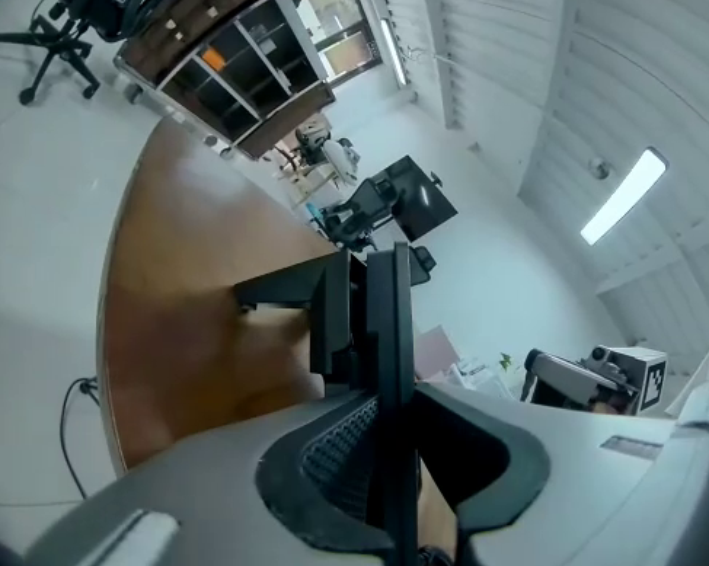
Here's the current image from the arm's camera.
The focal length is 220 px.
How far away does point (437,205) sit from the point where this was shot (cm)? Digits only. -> 232.1
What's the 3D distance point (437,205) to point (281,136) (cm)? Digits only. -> 177.1
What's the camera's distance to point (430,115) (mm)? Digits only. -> 3046
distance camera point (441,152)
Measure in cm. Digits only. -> 281.6
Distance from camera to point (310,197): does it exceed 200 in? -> no
